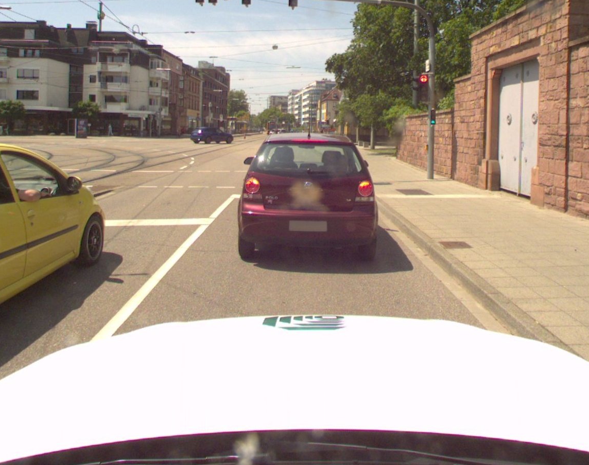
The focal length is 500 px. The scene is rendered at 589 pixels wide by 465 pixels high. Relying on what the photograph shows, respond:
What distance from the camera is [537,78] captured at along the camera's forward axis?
30.7ft

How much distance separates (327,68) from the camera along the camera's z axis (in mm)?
27823

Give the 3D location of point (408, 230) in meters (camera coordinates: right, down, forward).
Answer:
(1.64, -0.06, 7.32)

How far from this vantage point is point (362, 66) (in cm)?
2555

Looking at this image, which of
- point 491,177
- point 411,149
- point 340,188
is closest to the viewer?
point 340,188

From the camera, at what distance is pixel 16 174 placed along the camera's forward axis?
4.30m

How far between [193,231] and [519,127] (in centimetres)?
747

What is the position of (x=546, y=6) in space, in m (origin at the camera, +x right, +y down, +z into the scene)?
(4.65, -4.07, 8.53)

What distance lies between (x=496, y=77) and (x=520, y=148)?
6.74 feet

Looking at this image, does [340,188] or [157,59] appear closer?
[340,188]

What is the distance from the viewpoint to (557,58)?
328 inches

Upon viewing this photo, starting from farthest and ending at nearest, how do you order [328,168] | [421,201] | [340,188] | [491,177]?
[491,177] > [421,201] > [328,168] > [340,188]

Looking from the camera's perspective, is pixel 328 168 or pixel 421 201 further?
pixel 421 201

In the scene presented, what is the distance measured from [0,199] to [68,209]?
84cm

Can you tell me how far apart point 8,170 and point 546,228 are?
659 centimetres

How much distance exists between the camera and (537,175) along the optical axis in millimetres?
9437

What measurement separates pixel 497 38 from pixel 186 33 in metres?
13.8

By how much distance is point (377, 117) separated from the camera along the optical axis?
3845 cm

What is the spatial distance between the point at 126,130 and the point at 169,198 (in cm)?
6480

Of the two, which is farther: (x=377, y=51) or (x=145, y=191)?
(x=377, y=51)

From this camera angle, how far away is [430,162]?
1498cm

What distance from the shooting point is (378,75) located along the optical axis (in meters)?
27.8

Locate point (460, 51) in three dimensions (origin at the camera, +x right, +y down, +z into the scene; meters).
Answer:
(6.70, -7.14, 19.05)
